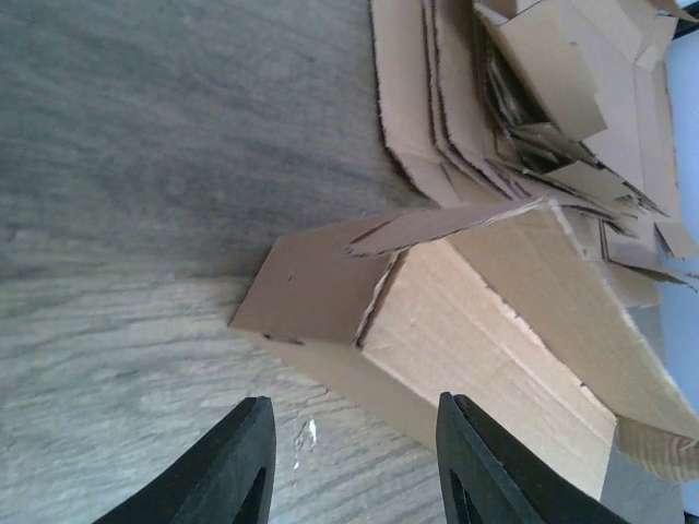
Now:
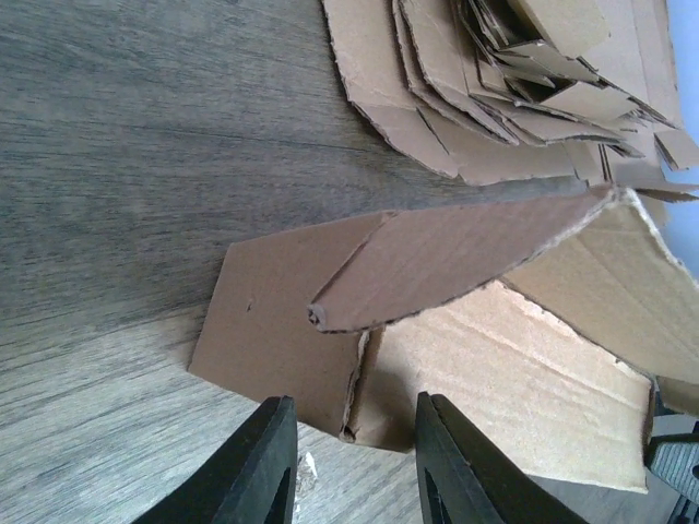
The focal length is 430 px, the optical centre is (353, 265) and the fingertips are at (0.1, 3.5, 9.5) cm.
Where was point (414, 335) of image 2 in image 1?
[413, 295]
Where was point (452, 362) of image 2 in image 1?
[438, 326]
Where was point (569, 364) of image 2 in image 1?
[535, 368]
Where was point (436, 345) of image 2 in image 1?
[428, 309]
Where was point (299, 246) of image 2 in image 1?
[338, 233]
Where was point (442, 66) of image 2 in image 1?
[465, 132]
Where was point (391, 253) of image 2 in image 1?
[407, 223]
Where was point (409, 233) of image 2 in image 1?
[419, 217]
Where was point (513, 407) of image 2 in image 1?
[481, 381]
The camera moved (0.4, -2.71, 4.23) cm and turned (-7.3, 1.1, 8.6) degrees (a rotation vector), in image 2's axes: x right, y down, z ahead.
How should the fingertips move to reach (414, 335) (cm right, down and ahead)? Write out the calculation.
Match in image 1: (413, 295)
Lens distortion: small
Corrected for the turn = (413, 295) rotated by (7.3, -1.1, -8.6) degrees = (404, 232)
Shift in y = 232 - 335 = -103 px
Pixels from centre = 232 - 265 = -33 px
Depth = (focal length * move down - pixels from centre * move ahead) / shift = (430 * (-2.71) - (-33) * 4.23) / (-103) = (-1165.3 - (-139.59)) / (-103) = -1025.71 / (-103) = 10.0 cm
Right of the camera = (x - centre x) * depth / focal length = (414 - 353) * 10.0 / 430 = 1.4 cm
Down from the camera = (y - centre y) * depth / focal length = (335 - 265) * 10.0 / 430 = 1.6 cm
From the fingertips = (right, down, depth) - fingertips = (1.4, 1.6, 10.0) - (0.1, 3.5, 9.5) = (1.3, -1.9, 0.5) cm
Would the fingertips close on that exact spot? maybe
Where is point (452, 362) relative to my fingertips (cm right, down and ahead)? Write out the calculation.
Match in image 1: (438, 326)
Lens distortion: small
Corrected for the turn = (438, 326) rotated by (7.3, -1.1, -8.6) degrees = (433, 258)
Shift in y = 258 - 362 = -104 px
Pixels from centre = 258 - 265 = -7 px
Depth = (focal length * move down - pixels from centre * move ahead) / shift = (430 * (-2.71) - (-7) * 4.23) / (-104) = (-1165.3 - (-29.61)) / (-104) = -1135.69 / (-104) = 10.9 cm
Right of the camera = (x - centre x) * depth / focal length = (452 - 353) * 10.9 / 430 = 2.5 cm
Down from the camera = (y - centre y) * depth / focal length = (362 - 265) * 10.9 / 430 = 2.5 cm
From the fingertips = (right, down, depth) - fingertips = (2.5, 2.5, 10.9) - (0.1, 3.5, 9.5) = (2.4, -1.0, 1.4) cm
Would the fingertips close on that exact spot? no
